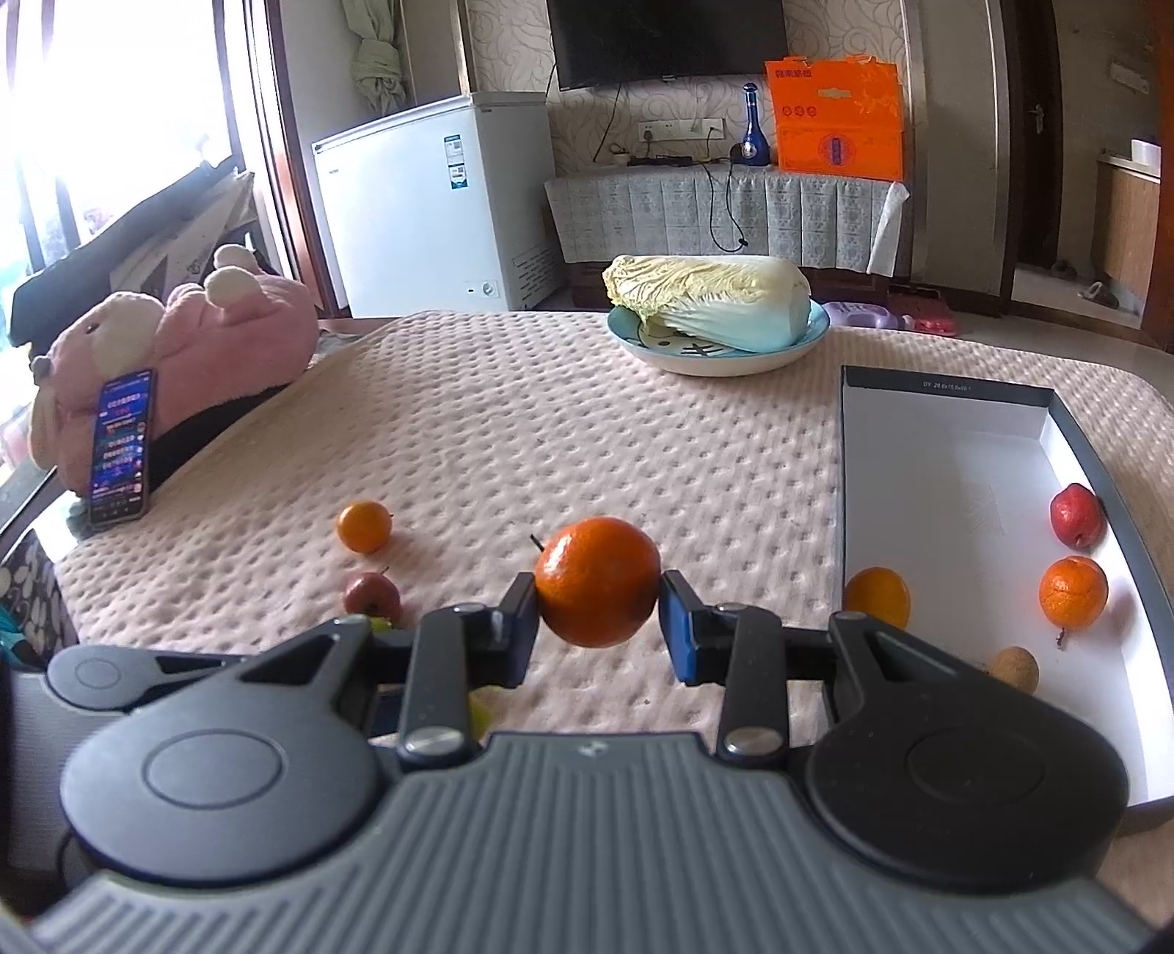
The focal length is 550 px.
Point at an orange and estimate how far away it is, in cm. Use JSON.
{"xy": [596, 577], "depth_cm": 12.4}
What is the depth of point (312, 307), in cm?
56.5
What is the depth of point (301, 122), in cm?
178.6
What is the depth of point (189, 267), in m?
0.936
